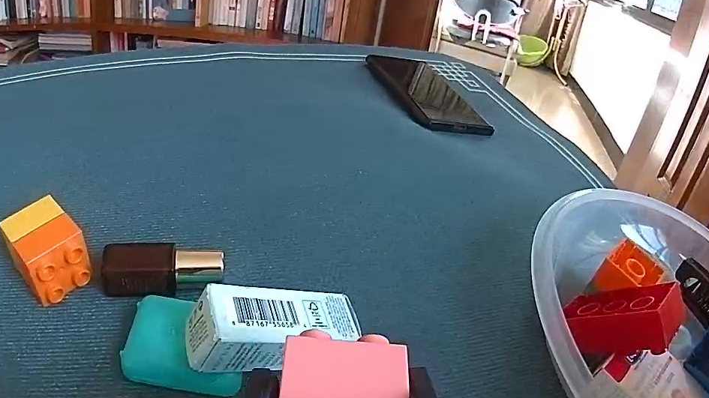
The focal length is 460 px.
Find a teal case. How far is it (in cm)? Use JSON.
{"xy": [163, 349], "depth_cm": 16.9}
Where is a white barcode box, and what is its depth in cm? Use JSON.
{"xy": [268, 327], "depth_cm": 16.0}
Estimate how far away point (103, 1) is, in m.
1.08
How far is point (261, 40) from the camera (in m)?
1.06
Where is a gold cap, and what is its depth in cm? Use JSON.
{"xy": [199, 266], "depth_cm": 20.2}
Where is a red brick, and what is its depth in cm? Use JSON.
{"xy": [624, 319], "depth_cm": 17.1}
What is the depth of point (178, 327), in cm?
17.7
